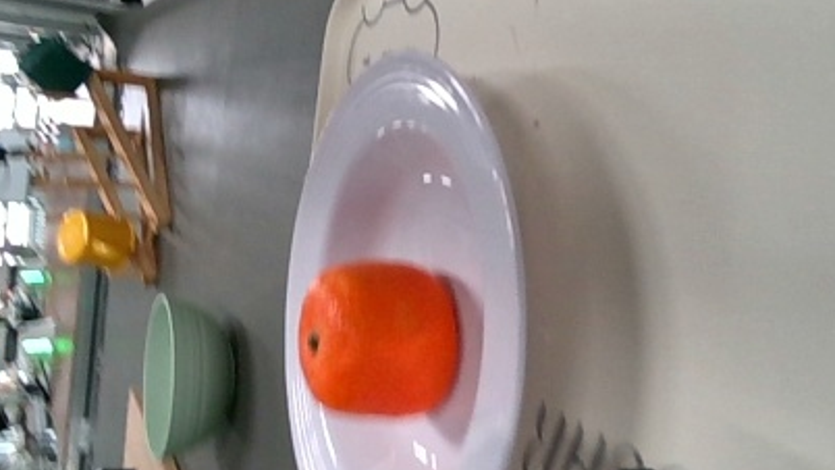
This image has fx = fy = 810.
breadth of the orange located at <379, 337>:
6.7 centimeters
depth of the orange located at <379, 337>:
31.3 centimeters
